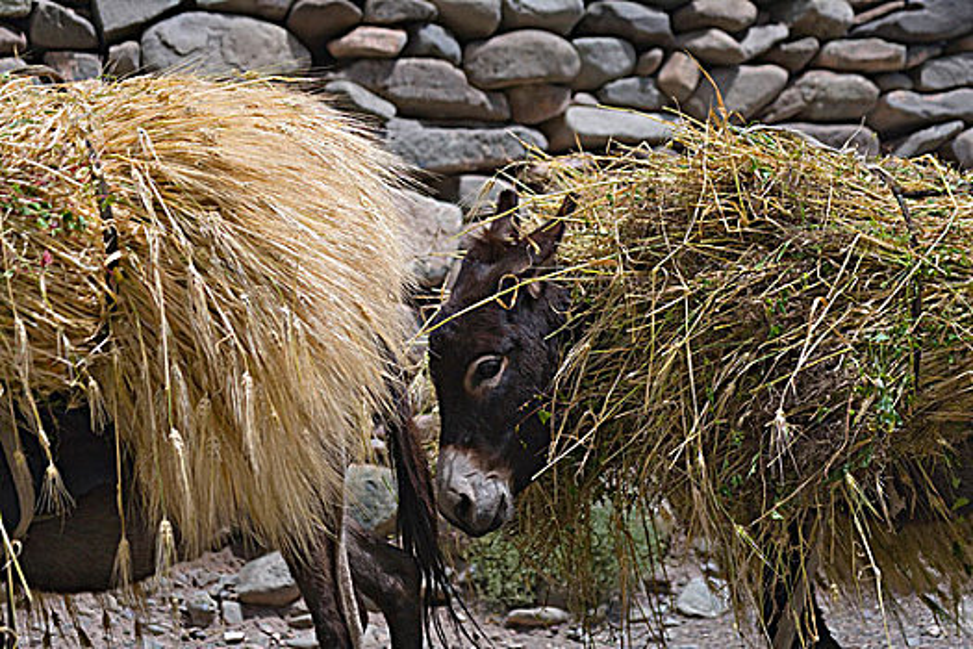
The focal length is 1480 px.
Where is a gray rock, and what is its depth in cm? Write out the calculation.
Position in the image: (223, 45)
Endpoints: (141, 39), (310, 54)
Size in the image = sqrt((310 - 141)^2 + (54 - 39)^2) = 170 px
True size: about 35.3 cm
Distance = focal length * true size / size in the image = 1480 * 35.3 / 170 = 307.3 cm
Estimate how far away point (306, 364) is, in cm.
148.0
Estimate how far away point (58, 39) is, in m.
2.983
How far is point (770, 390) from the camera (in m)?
1.591
